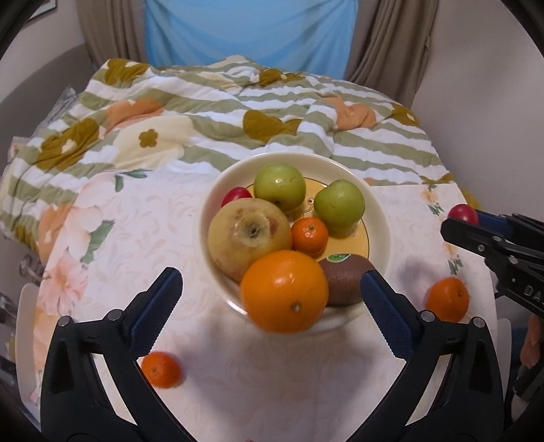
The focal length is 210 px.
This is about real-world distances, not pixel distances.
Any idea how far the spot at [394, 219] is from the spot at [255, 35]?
1323 millimeters
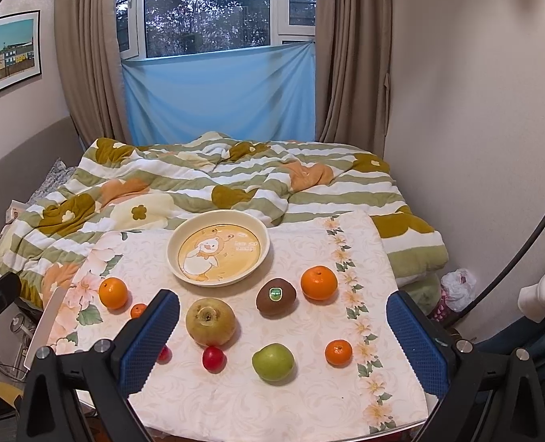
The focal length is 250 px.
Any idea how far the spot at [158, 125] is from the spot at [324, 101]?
1136 millimeters
